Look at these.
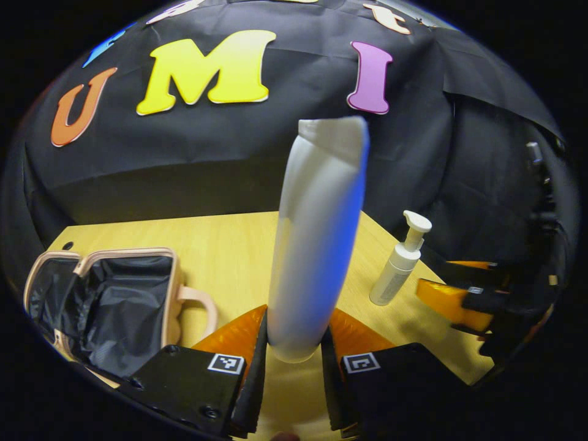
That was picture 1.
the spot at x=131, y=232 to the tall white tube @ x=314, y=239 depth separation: 0.317m
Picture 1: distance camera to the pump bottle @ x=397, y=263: 0.231m
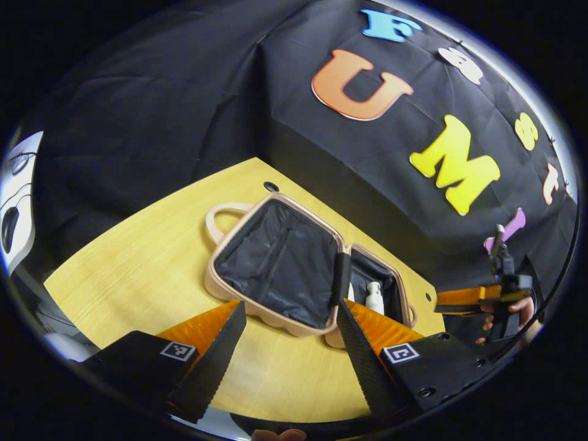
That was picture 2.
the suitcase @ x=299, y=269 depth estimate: 0.316m
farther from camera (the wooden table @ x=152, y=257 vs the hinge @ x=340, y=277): The hinge
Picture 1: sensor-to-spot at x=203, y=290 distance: 0.279m
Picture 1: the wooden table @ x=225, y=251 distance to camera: 0.379m
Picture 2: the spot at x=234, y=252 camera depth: 0.255m
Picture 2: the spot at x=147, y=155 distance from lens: 0.444m
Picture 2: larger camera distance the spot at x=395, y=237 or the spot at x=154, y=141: The spot at x=395, y=237
